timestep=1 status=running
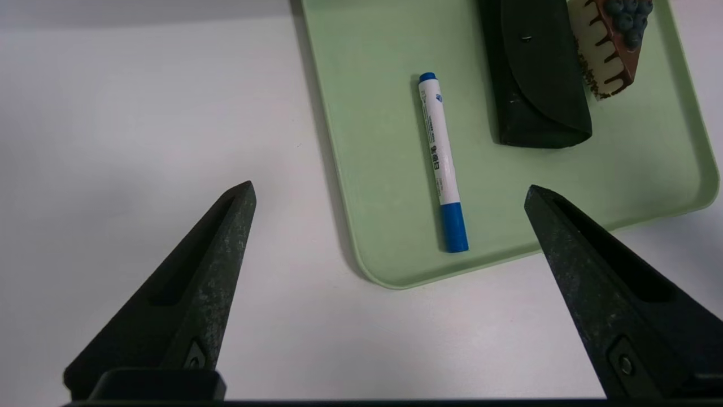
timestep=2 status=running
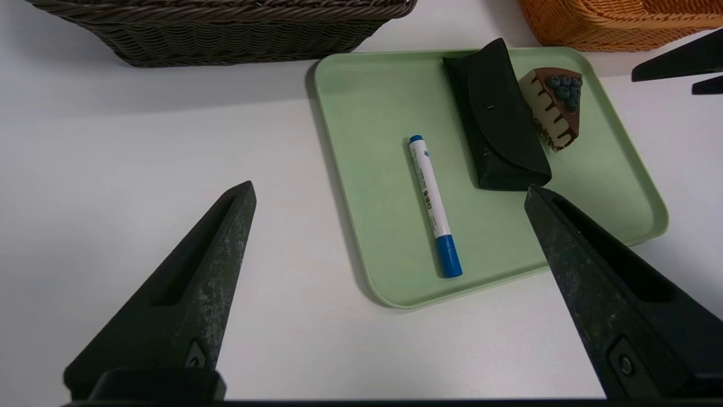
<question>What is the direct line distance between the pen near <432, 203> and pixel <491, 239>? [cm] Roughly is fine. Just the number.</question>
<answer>7</answer>
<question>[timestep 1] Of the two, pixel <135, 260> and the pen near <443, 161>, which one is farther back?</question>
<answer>pen near <443, 161></answer>
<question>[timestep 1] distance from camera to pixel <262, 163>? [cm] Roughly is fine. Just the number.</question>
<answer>27</answer>
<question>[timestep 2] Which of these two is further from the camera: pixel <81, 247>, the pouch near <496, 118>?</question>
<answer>pouch near <496, 118></answer>
